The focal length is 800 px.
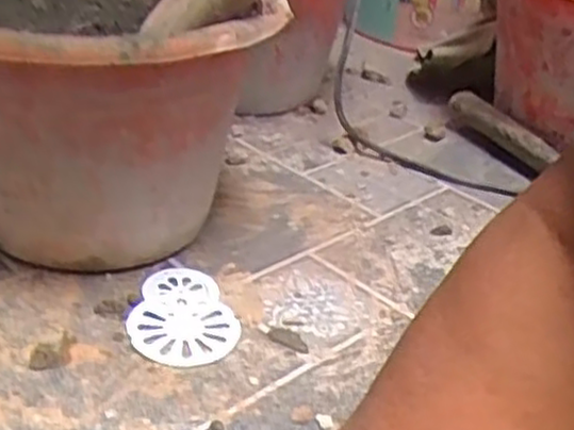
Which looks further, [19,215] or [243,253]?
[243,253]

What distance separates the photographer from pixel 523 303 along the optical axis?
0.966 ft

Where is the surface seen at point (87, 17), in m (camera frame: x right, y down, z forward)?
(-0.180, -0.179, 0.721)

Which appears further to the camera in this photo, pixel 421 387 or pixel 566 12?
pixel 566 12

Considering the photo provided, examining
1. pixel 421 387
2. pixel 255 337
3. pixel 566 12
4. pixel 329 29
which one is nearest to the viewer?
pixel 421 387

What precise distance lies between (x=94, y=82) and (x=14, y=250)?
0.555ft

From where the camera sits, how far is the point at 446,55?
3.250 ft

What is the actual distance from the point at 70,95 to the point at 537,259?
31.1 cm

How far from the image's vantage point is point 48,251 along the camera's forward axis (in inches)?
22.90

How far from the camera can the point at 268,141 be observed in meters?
0.856

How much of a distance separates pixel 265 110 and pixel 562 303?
64.1cm

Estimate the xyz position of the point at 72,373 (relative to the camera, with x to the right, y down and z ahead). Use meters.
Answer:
(-0.136, 0.100, 0.505)

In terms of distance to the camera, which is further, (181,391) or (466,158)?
(466,158)

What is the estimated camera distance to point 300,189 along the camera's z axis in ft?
2.498

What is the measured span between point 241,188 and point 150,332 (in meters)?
0.237

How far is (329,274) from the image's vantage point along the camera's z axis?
2.093 feet

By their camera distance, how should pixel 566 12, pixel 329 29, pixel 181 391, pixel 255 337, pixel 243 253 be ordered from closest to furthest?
pixel 181 391 → pixel 255 337 → pixel 243 253 → pixel 566 12 → pixel 329 29

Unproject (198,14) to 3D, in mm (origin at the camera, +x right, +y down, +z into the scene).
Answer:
(-59, -134, 533)

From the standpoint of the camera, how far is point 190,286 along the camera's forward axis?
595mm

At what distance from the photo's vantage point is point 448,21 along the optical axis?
1.210 meters

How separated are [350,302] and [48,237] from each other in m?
0.228

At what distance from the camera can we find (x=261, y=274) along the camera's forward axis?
624 millimetres

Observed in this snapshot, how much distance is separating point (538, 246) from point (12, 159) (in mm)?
359
